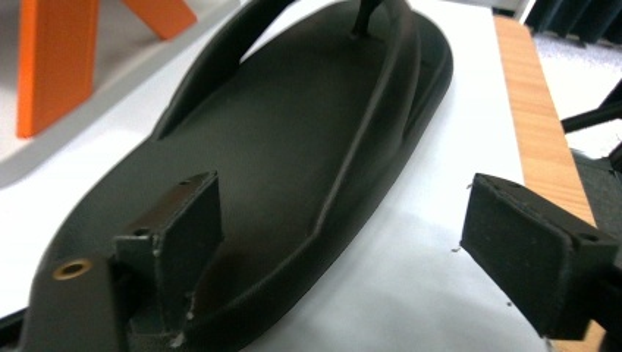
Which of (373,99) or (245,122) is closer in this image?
(373,99)

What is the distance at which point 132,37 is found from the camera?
0.222 metres

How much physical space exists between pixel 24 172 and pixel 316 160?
137mm

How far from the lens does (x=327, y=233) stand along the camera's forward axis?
113 millimetres

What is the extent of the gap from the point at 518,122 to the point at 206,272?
0.785ft

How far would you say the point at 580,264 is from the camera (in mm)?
63

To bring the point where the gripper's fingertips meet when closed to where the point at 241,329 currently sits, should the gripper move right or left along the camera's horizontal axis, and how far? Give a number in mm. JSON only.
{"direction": "left", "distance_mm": 30}

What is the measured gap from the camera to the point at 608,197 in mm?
1010

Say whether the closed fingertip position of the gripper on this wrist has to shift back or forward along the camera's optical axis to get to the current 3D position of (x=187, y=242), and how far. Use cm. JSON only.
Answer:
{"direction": "back", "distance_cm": 3.9}

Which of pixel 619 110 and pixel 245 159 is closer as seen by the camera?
pixel 245 159

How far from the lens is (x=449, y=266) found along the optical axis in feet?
0.438

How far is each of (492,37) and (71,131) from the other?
32.8 cm

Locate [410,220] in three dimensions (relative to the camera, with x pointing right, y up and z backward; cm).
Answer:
(4.6, -2.1, -14.8)

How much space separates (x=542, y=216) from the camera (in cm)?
7.1

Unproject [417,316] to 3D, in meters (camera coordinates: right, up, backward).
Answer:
(0.040, -0.053, -0.119)

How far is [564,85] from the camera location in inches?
55.89

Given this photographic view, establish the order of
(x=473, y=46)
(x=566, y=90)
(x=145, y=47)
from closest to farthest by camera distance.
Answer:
(x=145, y=47)
(x=473, y=46)
(x=566, y=90)

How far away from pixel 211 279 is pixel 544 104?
279mm

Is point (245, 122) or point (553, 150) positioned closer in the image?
point (245, 122)

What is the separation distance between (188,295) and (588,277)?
0.085m

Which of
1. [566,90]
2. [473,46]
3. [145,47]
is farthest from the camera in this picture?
[566,90]

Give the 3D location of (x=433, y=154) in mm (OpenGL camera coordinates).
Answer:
(69, 12, -179)

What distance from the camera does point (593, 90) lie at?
1411mm

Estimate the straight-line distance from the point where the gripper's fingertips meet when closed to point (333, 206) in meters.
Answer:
0.005

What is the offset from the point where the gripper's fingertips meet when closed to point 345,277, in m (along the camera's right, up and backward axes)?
(0.005, -0.034, -0.015)

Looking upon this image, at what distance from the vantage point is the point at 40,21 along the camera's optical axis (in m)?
0.140

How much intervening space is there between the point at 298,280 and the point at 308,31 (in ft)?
0.593
